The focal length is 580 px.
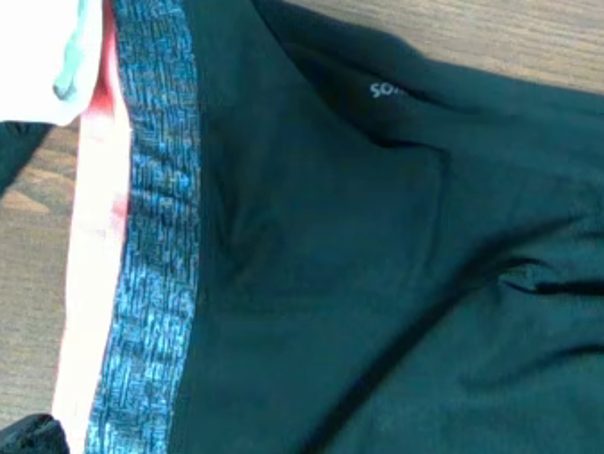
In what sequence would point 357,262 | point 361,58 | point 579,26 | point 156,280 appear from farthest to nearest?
point 579,26
point 361,58
point 357,262
point 156,280

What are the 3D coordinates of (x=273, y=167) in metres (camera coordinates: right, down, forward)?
(-0.014, -0.031, 0.308)

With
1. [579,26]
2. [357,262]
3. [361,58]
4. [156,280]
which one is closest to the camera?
[156,280]

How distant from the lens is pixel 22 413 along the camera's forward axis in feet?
0.901

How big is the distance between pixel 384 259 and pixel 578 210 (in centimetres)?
12.4

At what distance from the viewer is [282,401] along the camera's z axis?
0.285 metres

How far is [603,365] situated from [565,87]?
0.559ft

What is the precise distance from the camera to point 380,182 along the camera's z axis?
1.044ft

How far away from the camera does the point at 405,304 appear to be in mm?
305

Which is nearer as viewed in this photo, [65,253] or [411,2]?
[65,253]

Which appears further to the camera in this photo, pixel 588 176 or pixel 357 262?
pixel 588 176

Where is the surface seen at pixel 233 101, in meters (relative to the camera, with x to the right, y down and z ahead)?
(-0.035, -0.065, 0.309)

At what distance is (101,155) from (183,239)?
0.061m

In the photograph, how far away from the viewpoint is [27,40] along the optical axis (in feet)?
0.804

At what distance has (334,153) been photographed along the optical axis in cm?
31.7

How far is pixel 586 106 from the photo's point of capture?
1.151ft

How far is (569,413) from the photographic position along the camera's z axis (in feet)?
0.985

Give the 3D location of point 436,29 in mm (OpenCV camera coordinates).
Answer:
(83, -121, 353)

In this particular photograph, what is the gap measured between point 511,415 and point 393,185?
13.8cm

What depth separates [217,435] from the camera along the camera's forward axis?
0.911 feet

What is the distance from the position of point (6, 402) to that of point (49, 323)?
0.129ft

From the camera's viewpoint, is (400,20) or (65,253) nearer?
(65,253)

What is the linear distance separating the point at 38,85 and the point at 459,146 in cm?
21.7
